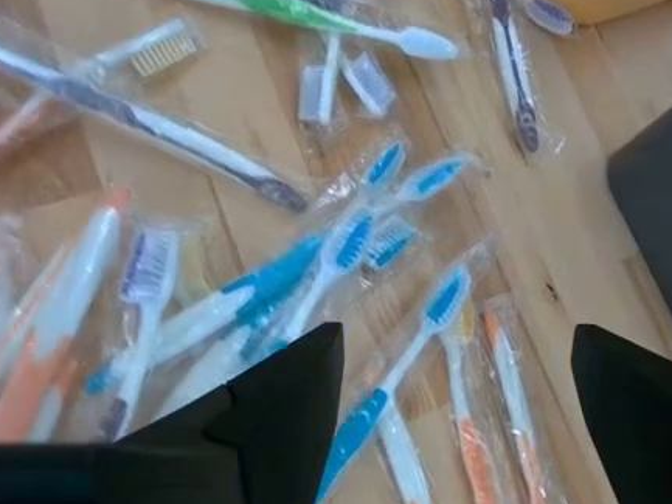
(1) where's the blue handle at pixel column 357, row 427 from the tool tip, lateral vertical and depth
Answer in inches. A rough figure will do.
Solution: Left 1 in; down 3 in; forward 3 in.
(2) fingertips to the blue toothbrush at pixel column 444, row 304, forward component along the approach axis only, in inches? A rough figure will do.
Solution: 4 in.
